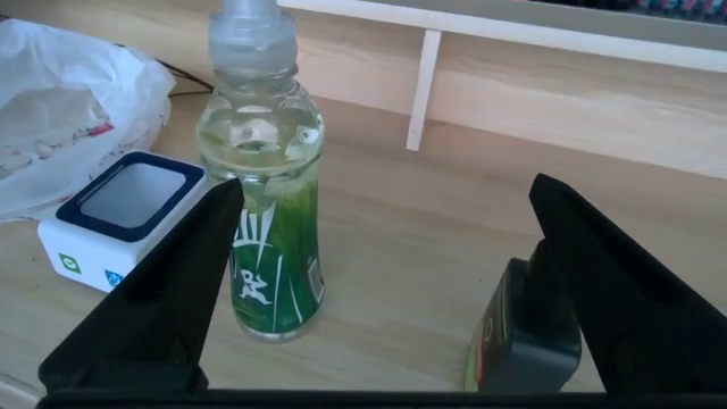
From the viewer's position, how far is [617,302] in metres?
0.086

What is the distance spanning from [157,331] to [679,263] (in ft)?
1.601

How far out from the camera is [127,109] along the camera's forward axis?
48.4 centimetres

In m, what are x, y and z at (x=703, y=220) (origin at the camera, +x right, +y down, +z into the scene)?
(0.407, 0.019, 0.437)

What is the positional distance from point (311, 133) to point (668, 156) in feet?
1.802

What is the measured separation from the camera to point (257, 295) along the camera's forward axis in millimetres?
249

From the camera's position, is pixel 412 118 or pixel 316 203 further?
pixel 412 118

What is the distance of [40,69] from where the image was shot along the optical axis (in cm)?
50.7

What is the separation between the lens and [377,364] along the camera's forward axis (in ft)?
0.919

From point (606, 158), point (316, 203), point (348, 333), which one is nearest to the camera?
point (316, 203)

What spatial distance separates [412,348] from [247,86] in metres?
0.226

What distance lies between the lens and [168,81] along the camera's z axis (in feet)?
1.563

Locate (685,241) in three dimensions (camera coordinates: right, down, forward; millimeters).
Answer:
(360, 41, 409)

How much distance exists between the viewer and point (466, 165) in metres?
0.494

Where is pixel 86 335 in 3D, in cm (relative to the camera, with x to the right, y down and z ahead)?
(-4.9, 2.4, 6.6)

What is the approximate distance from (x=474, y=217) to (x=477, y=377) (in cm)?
21.2

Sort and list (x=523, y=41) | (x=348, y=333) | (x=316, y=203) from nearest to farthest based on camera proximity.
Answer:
(x=316, y=203) < (x=348, y=333) < (x=523, y=41)

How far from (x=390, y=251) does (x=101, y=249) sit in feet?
0.788

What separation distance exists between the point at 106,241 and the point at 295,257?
147 mm

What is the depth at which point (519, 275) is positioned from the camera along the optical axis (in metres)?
0.213

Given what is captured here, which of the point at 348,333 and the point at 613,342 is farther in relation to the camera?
the point at 348,333

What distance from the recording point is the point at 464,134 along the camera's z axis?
55.4cm
